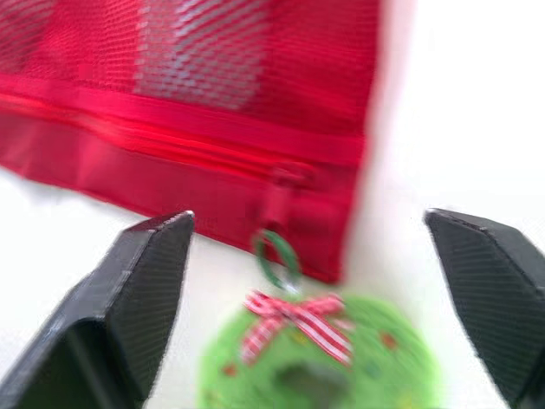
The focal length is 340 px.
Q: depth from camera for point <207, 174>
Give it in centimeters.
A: 13.9
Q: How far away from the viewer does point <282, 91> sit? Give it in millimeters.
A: 130
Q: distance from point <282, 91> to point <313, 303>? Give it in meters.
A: 0.080
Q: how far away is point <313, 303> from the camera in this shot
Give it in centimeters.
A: 11.7
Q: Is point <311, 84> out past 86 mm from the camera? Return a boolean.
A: true
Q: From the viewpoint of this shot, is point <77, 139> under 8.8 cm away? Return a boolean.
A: false
